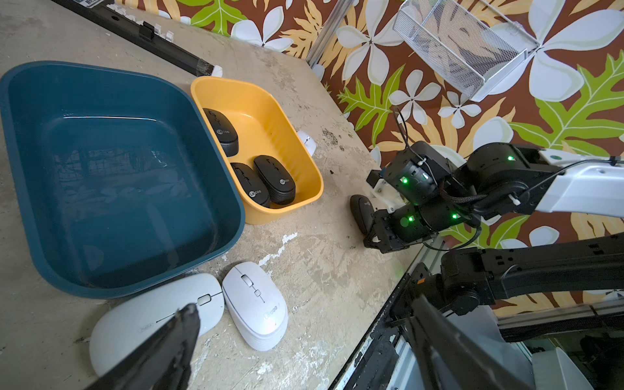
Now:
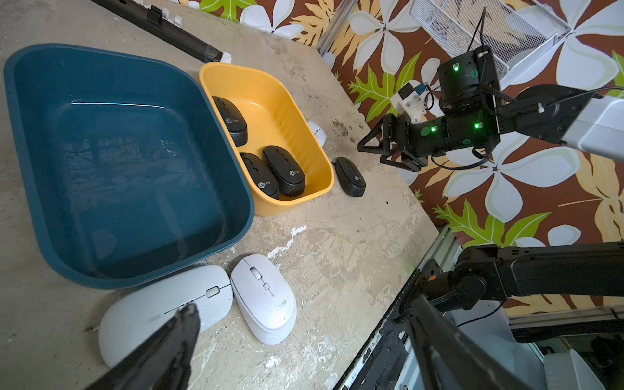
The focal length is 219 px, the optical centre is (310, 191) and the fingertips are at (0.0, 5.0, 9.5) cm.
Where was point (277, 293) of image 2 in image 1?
[269, 300]
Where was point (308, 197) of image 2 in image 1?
[298, 204]
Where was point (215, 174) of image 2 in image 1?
[206, 184]
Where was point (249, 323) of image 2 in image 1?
[241, 330]
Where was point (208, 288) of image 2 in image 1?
[200, 296]
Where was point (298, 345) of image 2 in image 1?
[290, 351]
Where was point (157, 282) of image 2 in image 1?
[148, 291]
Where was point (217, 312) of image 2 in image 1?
[209, 319]
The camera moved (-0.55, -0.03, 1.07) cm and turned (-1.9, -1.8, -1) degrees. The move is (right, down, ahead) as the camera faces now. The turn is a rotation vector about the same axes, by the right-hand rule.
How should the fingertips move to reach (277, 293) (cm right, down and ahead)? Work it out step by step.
In image 1: (269, 300)
Lens distortion: small
Without the rotation = (269, 300) rotated by (1.9, 1.8, 1) degrees = (275, 290)
Shift in y = 290 - 293 = -3 px, too small to triangulate
Estimated depth ≈ 25.7 cm
Right of the camera ≈ -3.8 cm
Down from the camera ≈ 11.3 cm
Offset = (right, down, depth) - fingertips = (-3.8, 11.3, 25.7) - (0.0, 5.0, 9.5) = (-3.8, 6.3, 16.2) cm
Would the fingertips close on that exact spot? no
